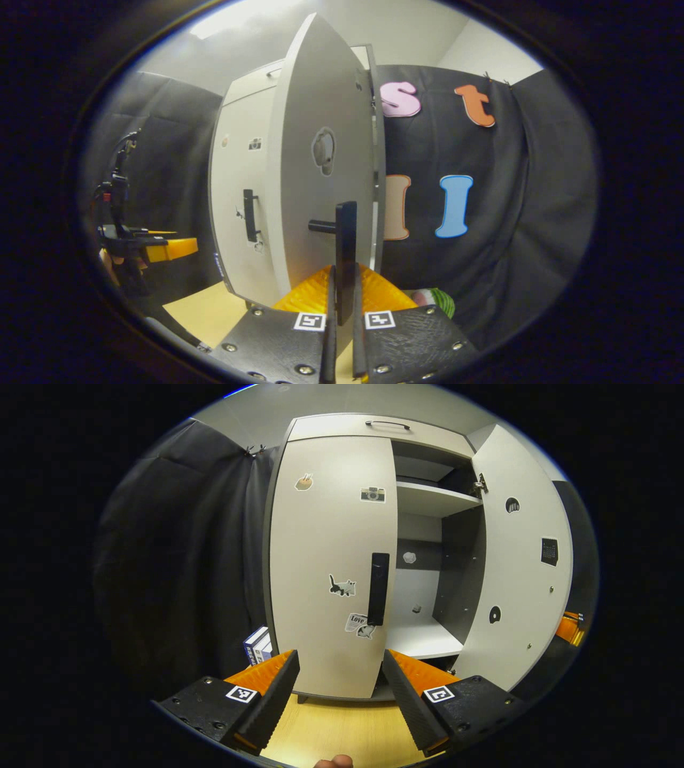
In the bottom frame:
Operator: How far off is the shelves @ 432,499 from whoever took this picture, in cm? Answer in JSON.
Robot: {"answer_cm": 32.1}
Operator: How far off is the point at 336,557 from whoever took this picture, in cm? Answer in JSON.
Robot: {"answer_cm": 32.1}
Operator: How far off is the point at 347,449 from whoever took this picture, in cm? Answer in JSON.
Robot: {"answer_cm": 27.7}
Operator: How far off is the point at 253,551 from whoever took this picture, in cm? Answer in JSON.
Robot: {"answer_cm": 81.2}
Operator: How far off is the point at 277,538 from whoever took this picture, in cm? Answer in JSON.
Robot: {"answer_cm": 32.3}
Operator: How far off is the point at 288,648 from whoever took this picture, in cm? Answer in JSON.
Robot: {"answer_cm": 37.6}
